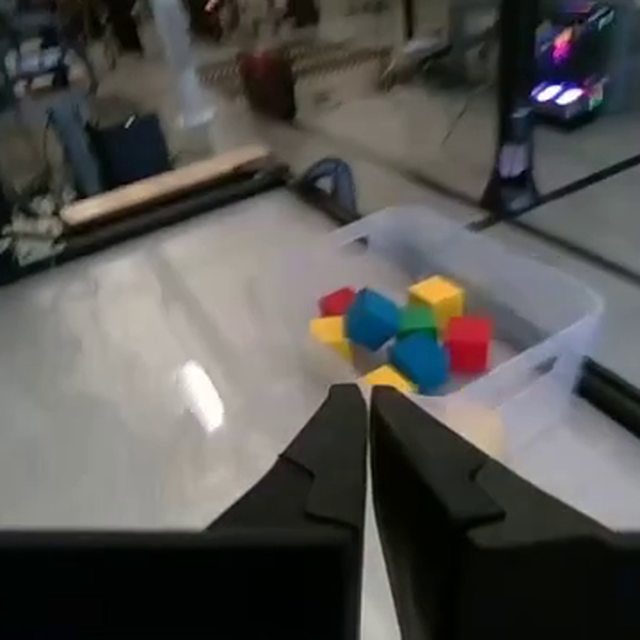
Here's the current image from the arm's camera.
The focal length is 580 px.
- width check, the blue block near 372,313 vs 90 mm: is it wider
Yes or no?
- no
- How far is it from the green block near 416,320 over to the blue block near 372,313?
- 34 mm
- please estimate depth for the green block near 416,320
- 418 mm
